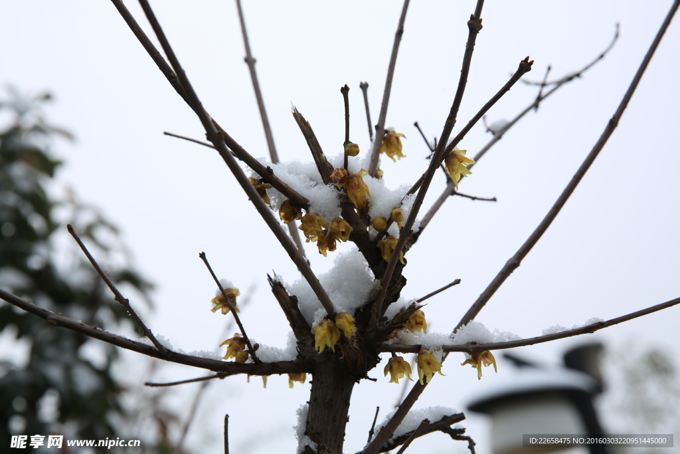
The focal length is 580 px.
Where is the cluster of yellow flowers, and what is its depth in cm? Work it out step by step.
Pixel: (333, 332)
Edges: (315, 343), (353, 318)
Apparent size = √((353 − 315)² + (343 − 318)²) = 45 px
Physical size ≈ 3.0 cm
Distance from the camera = focal length × physical size / apparent size = 580 × 3.0 / 45 = 38.7 cm
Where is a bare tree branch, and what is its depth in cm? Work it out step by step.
Pixel: (117, 293)
Edges: (66, 227), (164, 353)
Apparent size = √((164 − 66)² + (353 − 227)²) = 160 px
Physical size ≈ 9.6 cm
Distance from the camera = focal length × physical size / apparent size = 580 × 9.6 / 160 = 34.8 cm
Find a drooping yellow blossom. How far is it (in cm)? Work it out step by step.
Pixel: (358, 189)
Edges: (356, 173), (359, 209)
Apparent size = √((359 − 356)² + (209 − 173)²) = 36 px
Physical size ≈ 2.4 cm
Distance from the camera = focal length × physical size / apparent size = 580 × 2.4 / 36 = 38.7 cm
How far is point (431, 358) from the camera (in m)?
0.378
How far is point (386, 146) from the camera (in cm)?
48.3
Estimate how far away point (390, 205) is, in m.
0.413
